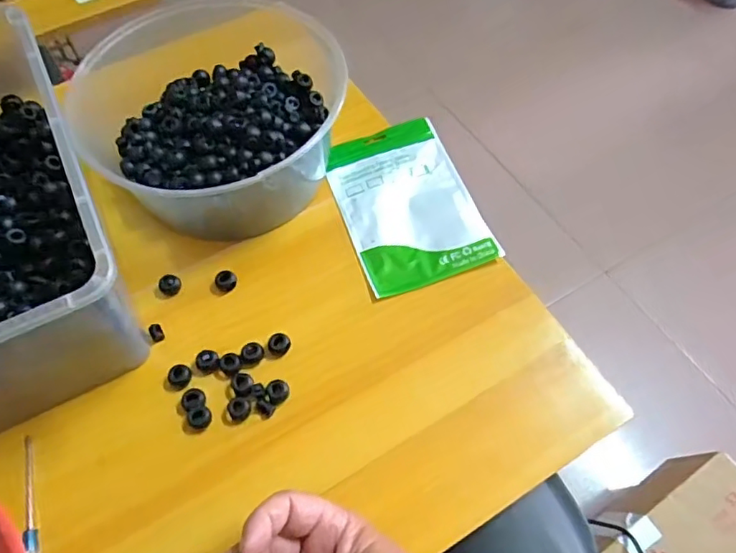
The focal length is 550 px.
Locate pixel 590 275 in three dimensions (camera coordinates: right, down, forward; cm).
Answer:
(41.9, -0.2, 103.2)

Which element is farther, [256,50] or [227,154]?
[256,50]

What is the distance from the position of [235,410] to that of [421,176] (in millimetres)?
269

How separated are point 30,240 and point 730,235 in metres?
1.31

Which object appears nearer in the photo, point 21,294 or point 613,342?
point 21,294

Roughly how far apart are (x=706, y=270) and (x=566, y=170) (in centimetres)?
40.0

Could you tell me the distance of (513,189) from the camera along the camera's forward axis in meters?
1.11

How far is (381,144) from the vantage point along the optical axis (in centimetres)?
54.2

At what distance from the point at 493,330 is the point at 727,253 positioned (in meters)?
1.04

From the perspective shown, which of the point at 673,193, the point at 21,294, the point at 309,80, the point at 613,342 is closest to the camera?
the point at 21,294

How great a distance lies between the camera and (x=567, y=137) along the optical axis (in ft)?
4.50

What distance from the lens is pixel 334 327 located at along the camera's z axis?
44.8 cm

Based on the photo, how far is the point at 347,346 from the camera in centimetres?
43.9

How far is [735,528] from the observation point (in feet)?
2.00

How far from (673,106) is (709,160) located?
0.464ft

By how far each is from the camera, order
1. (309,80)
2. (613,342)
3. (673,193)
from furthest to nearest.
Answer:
1. (673,193)
2. (613,342)
3. (309,80)

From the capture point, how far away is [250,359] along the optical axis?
0.43 metres

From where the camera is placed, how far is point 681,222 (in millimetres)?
1277

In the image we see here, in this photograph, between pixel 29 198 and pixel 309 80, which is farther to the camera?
pixel 309 80

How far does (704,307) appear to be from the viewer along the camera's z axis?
1.29 meters

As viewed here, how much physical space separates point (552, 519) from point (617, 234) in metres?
1.11

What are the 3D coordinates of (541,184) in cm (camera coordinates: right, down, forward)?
(45.7, -24.2, 143.7)

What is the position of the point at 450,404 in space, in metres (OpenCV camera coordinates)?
(0.064, 0.100, 0.426)
